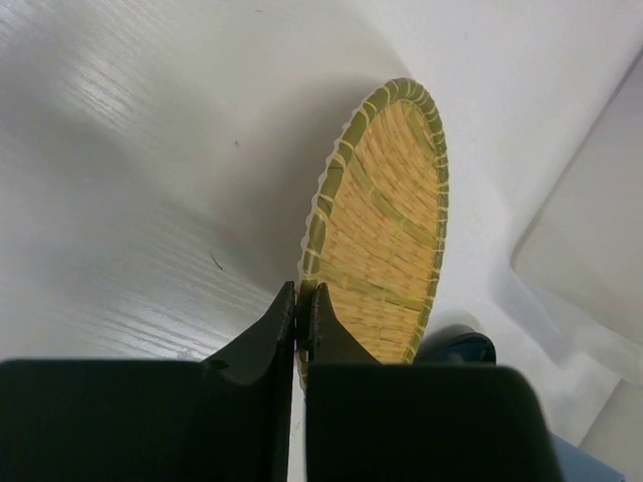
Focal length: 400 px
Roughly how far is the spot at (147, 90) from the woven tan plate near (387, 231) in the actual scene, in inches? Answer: 5.4
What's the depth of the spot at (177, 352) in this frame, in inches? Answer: 7.9
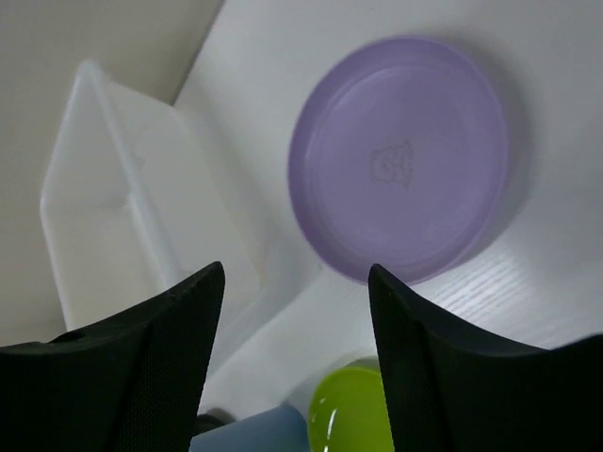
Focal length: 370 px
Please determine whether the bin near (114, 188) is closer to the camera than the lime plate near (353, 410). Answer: No
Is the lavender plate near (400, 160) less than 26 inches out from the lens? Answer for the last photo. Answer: Yes
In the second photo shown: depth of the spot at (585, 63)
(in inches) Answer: 8.9
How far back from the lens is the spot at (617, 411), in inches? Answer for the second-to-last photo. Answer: 31.3
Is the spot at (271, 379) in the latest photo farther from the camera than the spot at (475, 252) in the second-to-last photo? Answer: Yes
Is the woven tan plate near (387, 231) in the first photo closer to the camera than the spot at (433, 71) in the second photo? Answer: Yes
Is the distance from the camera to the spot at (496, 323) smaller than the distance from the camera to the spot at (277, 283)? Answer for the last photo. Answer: Yes
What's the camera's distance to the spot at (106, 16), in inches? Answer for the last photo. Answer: 17.7
